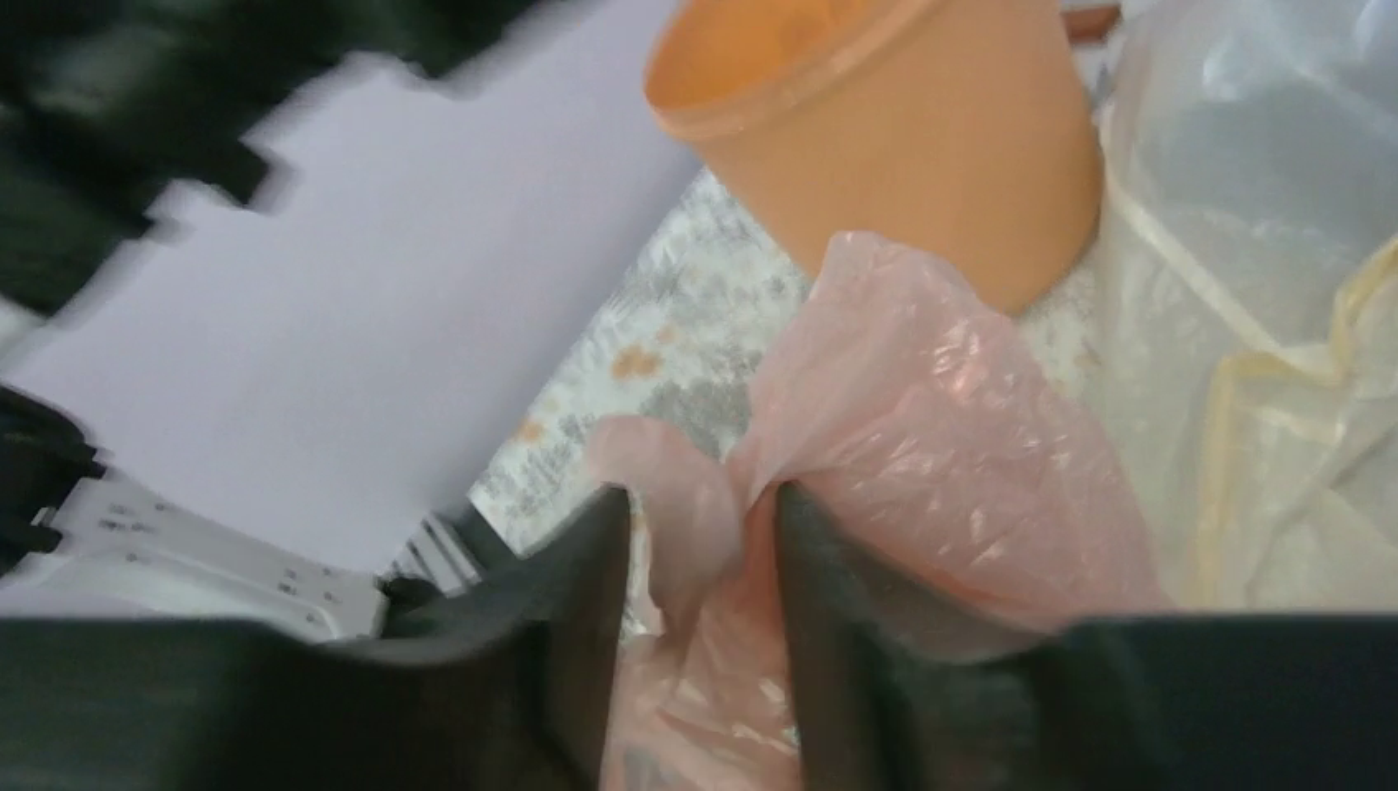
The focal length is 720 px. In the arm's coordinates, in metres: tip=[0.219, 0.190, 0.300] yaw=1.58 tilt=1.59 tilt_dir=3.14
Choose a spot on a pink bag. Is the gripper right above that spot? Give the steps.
Pink bag: pixel (938, 478)
Where the gripper would land: (701, 491)
Gap right in the image ≈ 0.038 m
Gap up in the image ≈ 0.007 m
Image right, in the arm's axes = (cos(yaw), sin(yaw)) = (cos(1.58), sin(1.58)) = (-0.009, 1.000)
Image up, in the arm's axes = (-sin(yaw), cos(yaw)) = (-1.000, -0.009)
Move = gap right * image right + gap up * image up = 0.038 * (-0.009, 1.000) + 0.007 * (-1.000, -0.009) = (-0.007, 0.038) m
Target = tip + move = (0.219, 0.190) + (-0.007, 0.038) = (0.212, 0.228) m
Length of the move = sqrt((-0.007)^2 + 0.038^2) = 0.039 m
Lined up (within 0.02 m)? 0.039 >= 0.02, so no
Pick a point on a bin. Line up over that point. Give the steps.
Bin: pixel (891, 114)
Where the gripper would land: (701, 491)
Gap right in the image ≈ 0.043 m
Gap up in the image ≈ 0.263 m
Image right, in the arm's axes = (cos(yaw), sin(yaw)) = (cos(1.58), sin(1.58)) = (-0.009, 1.000)
Image up, in the arm's axes = (-sin(yaw), cos(yaw)) = (-1.000, -0.009)
Move = gap right * image right + gap up * image up = 0.043 * (-0.009, 1.000) + 0.263 * (-1.000, -0.009) = (-0.263, 0.041) m
Target = tip + move = (0.219, 0.190) + (-0.263, 0.041) = (-0.044, 0.231) m
Length of the move = sqrt((-0.263)^2 + 0.041^2) = 0.266 m
Already lined up (within 0.02 m)? 0.266 >= 0.02, so no
